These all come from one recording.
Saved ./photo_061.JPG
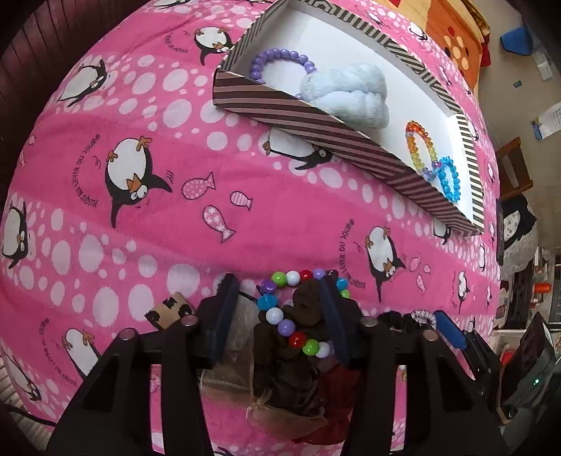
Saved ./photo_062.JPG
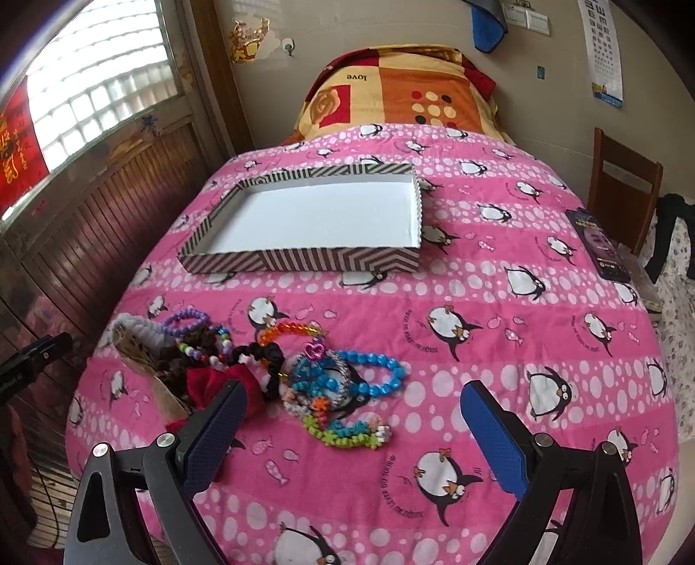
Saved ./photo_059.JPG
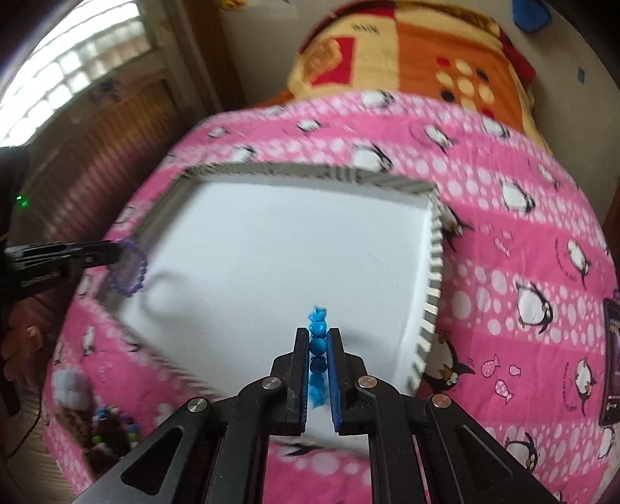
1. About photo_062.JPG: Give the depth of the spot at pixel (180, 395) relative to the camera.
210 millimeters
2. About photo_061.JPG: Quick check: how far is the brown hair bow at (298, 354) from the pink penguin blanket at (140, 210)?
124 millimeters
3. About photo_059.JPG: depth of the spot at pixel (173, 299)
214 millimeters
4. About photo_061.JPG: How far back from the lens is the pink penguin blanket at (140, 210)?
107 millimeters
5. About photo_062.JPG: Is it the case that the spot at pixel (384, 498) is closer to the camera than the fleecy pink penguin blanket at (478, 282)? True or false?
true
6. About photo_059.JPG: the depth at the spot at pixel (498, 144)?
225 millimeters
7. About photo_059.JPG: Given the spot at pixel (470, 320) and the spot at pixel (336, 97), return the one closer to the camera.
the spot at pixel (470, 320)
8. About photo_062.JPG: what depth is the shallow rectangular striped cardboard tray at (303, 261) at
294 millimeters
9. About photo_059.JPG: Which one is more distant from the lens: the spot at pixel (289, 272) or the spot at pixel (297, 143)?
the spot at pixel (297, 143)
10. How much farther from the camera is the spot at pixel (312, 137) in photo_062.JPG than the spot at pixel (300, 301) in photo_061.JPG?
482 millimeters
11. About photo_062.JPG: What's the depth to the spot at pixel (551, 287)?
250 millimeters
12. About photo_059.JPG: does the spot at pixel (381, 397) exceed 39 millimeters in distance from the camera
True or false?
true
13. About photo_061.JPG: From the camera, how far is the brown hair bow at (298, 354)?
111 millimeters
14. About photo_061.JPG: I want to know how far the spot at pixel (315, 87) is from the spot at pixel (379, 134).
91 millimeters
